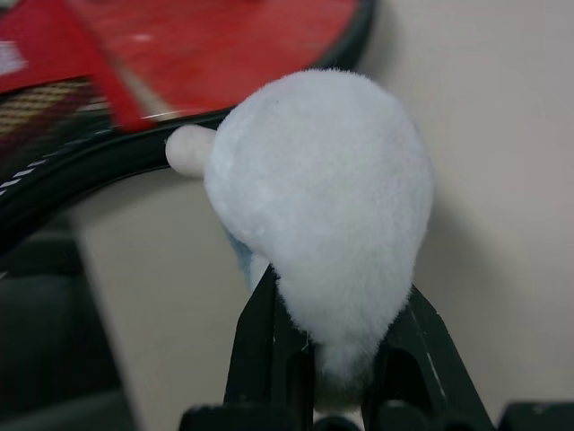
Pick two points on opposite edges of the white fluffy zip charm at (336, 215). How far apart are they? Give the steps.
Real size ≈ 5.5 cm
Opposite edges: (258, 90), (398, 312)
Size in the image = sqrt((398 - 258)^2 + (312 - 90)^2) = 262 px
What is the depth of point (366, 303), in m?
0.06
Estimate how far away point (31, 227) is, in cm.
15.4
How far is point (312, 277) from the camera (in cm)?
6.2
